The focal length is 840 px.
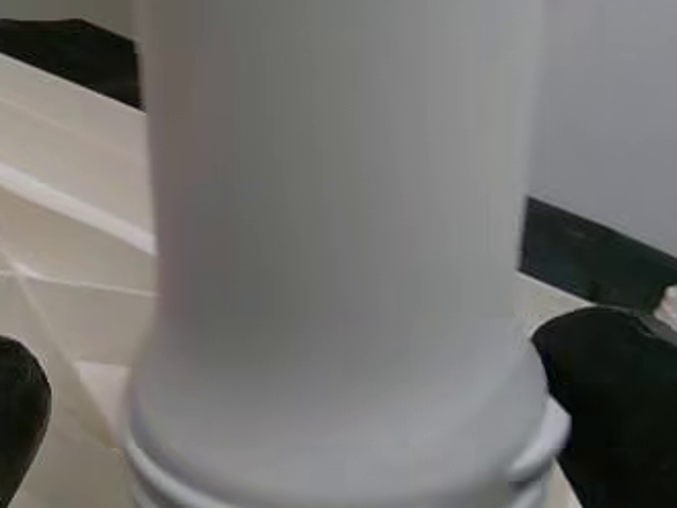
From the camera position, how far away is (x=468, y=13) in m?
0.06

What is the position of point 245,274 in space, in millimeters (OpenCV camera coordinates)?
(-8, 2, 69)

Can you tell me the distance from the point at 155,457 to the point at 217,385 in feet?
0.04

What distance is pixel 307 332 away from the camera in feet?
0.23

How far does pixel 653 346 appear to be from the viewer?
8.0 cm

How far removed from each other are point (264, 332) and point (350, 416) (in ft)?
0.04

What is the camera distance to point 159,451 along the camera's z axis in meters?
0.08

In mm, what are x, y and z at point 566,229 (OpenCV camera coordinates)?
(139, -15, 543)

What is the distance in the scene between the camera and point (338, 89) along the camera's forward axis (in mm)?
62

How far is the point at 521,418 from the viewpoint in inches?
3.12

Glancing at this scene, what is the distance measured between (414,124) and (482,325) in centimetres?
2.2

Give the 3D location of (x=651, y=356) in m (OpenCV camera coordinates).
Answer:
(0.028, 0.009, 0.079)

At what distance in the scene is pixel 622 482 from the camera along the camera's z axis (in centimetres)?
7.8

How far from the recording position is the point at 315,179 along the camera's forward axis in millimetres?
65

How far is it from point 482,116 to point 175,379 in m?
0.04

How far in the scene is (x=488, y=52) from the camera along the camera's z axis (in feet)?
0.22
